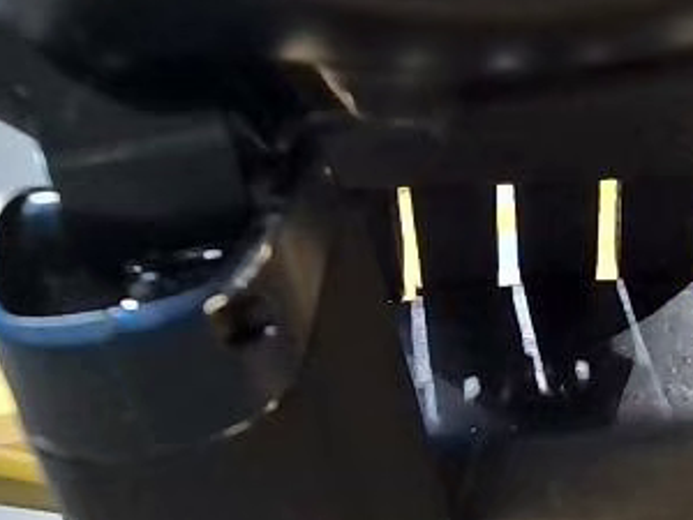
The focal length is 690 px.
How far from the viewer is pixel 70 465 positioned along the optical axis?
6.8 cm

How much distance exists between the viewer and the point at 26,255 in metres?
0.071

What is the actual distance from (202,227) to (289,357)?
13 millimetres

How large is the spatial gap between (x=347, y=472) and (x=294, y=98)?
35mm

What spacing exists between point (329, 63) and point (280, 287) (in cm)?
1.8

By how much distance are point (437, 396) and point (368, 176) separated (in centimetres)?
4.1

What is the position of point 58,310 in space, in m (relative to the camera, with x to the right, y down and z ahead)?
(-0.024, 0.005, 0.067)

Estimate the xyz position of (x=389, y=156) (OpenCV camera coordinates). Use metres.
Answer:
(0.004, -0.009, 0.067)

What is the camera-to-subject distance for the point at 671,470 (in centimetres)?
8.3

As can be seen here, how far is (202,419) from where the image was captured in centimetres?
6.3

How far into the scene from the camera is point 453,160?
0.067m

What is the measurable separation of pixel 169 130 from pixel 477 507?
0.058 m

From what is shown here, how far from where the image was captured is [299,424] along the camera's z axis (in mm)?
64

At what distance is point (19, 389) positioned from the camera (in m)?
0.067

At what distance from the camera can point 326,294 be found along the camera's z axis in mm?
65

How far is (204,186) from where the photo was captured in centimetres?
6.3

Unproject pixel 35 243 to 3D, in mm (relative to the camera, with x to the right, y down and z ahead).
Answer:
(-27, -1, 71)
